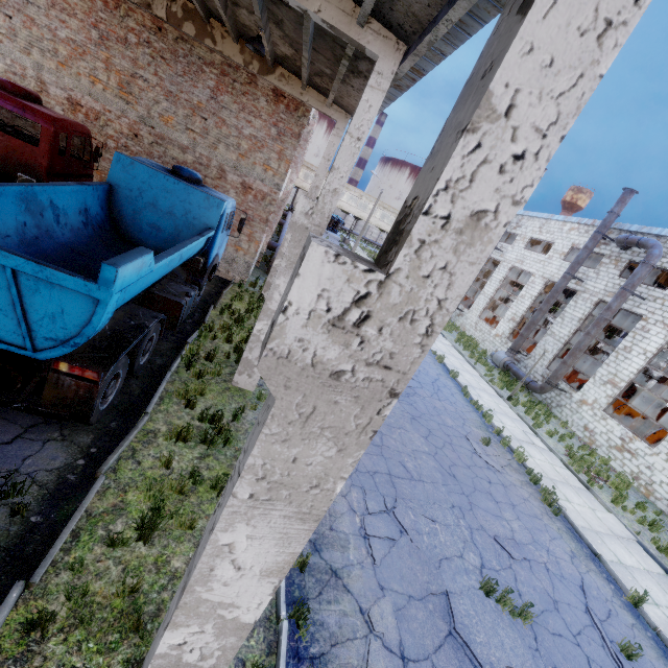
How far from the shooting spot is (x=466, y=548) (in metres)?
7.18

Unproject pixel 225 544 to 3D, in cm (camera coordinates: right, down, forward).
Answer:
(-69, 135, 214)

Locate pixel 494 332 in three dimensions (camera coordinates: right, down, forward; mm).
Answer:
(13049, -128, 27203)

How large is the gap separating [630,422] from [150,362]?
2801 centimetres

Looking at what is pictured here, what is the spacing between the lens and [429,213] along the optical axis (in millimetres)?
1413

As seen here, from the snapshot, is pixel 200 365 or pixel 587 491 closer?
pixel 200 365

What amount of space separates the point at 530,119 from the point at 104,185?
388 inches

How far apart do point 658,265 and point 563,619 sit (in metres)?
19.2

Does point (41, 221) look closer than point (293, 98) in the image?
Yes

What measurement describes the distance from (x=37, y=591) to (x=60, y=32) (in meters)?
16.1

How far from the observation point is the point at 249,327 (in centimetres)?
1131

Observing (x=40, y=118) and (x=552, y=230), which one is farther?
(x=552, y=230)

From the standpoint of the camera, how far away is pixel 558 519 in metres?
9.88

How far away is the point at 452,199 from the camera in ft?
4.59

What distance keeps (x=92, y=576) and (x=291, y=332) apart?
427 centimetres

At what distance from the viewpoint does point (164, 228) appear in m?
9.01

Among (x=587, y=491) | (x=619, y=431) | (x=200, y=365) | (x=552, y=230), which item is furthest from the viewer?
(x=552, y=230)

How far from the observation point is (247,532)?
2.11 m

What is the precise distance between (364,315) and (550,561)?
994 centimetres

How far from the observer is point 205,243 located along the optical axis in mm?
9281

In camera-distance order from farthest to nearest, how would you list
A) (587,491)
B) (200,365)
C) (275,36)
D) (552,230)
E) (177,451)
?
(552,230) → (587,491) → (275,36) → (200,365) → (177,451)

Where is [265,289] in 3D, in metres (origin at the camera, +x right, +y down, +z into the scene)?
(-3.02, -1.96, 14.73)

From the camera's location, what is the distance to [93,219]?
26.2 ft
